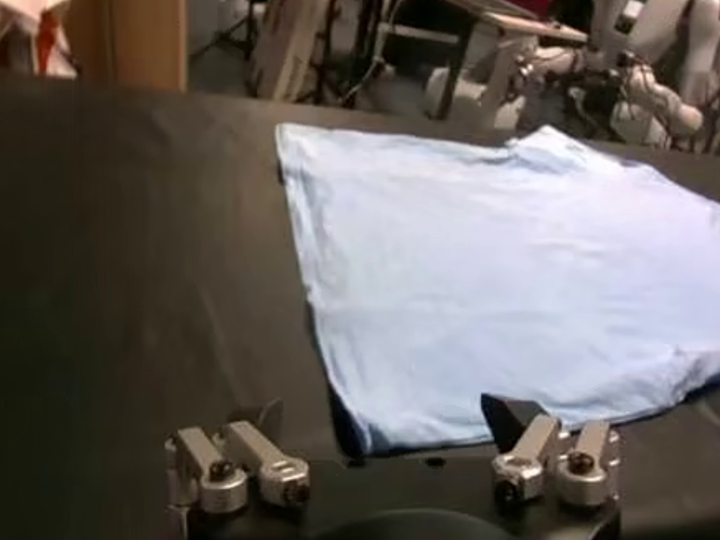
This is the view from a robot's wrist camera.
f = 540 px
**What is the true 3D distance from the spot at (608, 242) to the spot at (124, 144), in cm? Number only.**
48.3

**The spot at (124, 144) or the spot at (422, 139), farther from camera?**
spot at (422, 139)

**If I'm looking through this camera, how far away is the spot at (17, 445), in cm? Number only.**
25.5

